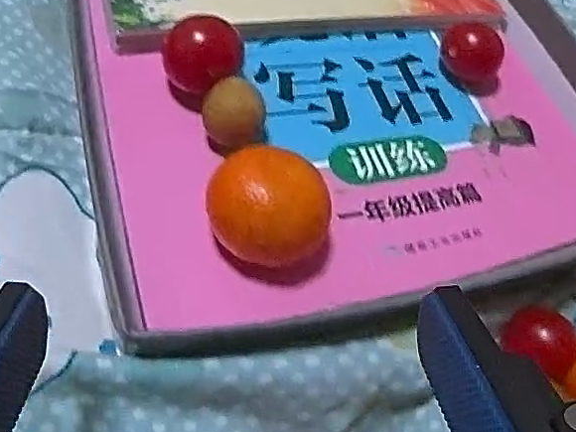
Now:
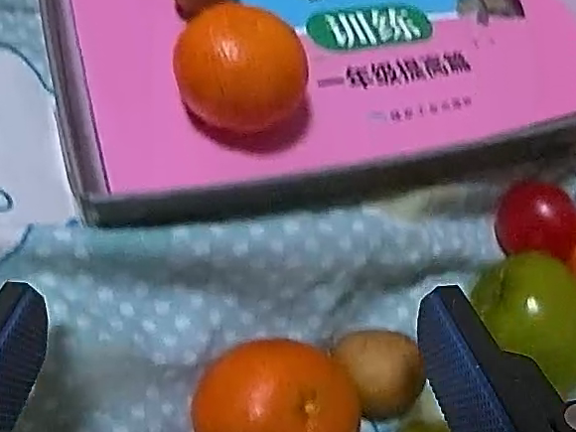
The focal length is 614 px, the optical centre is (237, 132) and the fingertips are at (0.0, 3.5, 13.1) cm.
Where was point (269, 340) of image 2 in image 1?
out of view
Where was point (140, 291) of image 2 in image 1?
[171, 412]
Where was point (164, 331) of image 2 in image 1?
out of view
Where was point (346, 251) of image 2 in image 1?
[360, 381]
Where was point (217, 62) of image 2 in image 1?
[248, 206]
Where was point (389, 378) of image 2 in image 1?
out of view
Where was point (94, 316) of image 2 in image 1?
out of view
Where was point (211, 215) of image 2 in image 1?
[239, 348]
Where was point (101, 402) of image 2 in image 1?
out of view
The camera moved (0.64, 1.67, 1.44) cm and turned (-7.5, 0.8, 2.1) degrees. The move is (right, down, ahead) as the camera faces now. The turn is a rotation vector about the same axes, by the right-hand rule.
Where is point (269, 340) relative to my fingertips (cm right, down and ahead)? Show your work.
Same point in image 1: out of view, so can't triangulate
Depth by eye ≈ 14.4 cm
Right of the camera ≈ 0.8 cm
Down from the camera ≈ 5.1 cm
Offset = (right, down, depth) - fingertips = (0.8, 5.1, 14.4) - (0.0, 3.5, 13.1) = (0.8, 1.6, 1.3) cm
Would closing now pinch that exact spot? no
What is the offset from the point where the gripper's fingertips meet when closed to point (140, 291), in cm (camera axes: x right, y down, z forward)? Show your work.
Same point in image 1: (171, 412)
Lens distortion: large, but it has little effect on this depth
Corrected for the turn = (171, 412) rotated by (7.5, -0.8, -2.1) degrees = (174, 322)
Disparity in x = 174 - 140 = 34 px
Pixels from centre = 174 - 237 = -63 px
Depth = (focal length × move right - pixels from centre × move ahead) / disparity = (614 × 0.64 - (-63) × 1.44) / 34 = (392.96 - (-90.72)) / 34 = 483.68 / 34 = 14.2 cm
Right of the camera = (x - centre x) × depth / focal length = (140 - 237) × 14.2 / 614 = -2.2 cm
Down from the camera = (y - centre y) × depth / focal length = (291 - 132) × 14.2 / 614 = 3.7 cm
Offset = (right, down, depth) - fingertips = (-2.2, 3.7, 14.2) - (0.0, 3.5, 13.1) = (-2.2, 0.2, 1.1) cm
Would closing now pinch that exact spot? maybe
